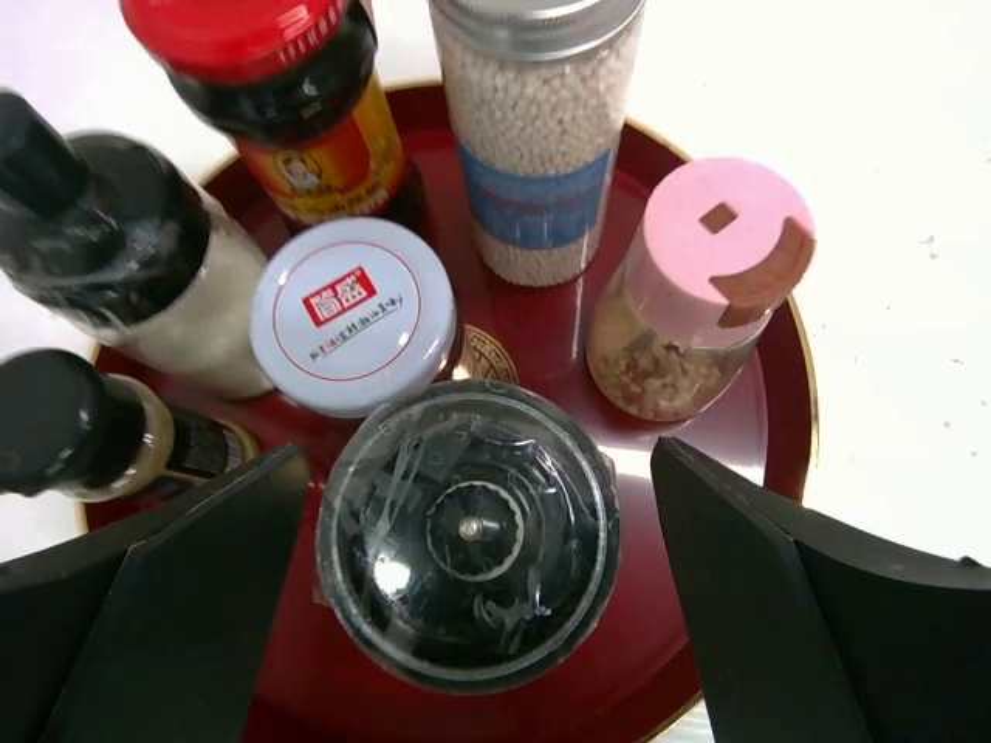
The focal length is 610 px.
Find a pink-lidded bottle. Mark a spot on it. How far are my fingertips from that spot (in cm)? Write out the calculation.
Where the fingertips would meet: at (477, 456), depth ≈ 14.9 cm
Pink-lidded bottle: at (723, 243), depth ≈ 16.4 cm
Forward = object depth - fingertip depth = 16.4 - 14.9 = 1.5 cm
Right of the fingertips ≈ 6.6 cm
Down from the fingertips ≈ -5.5 cm
Total distance = √(forward² + right² + down²) = √(1.5² + 6.6² + (-5.5)²) = 8.7 cm
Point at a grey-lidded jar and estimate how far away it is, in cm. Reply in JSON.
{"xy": [538, 70], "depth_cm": 15.5}
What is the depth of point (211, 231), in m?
0.20
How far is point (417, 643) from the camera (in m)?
0.12
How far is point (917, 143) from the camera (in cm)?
29.4
